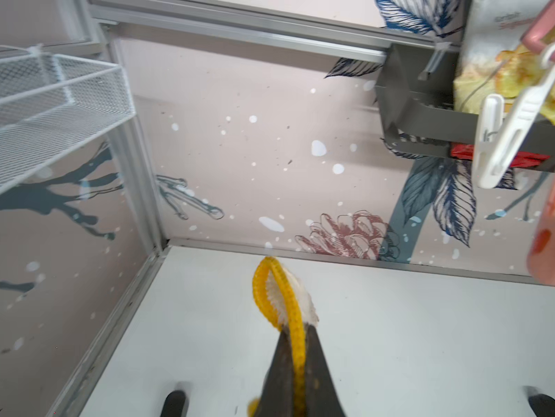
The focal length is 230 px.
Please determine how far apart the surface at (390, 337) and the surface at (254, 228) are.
35.3 cm.
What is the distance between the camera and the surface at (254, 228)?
57.2 cm.
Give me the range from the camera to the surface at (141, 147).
44.8 cm.
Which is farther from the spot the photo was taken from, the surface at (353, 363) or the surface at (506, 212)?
The surface at (506, 212).
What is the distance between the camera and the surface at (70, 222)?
36.8 cm.
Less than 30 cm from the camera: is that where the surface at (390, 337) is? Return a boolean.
False
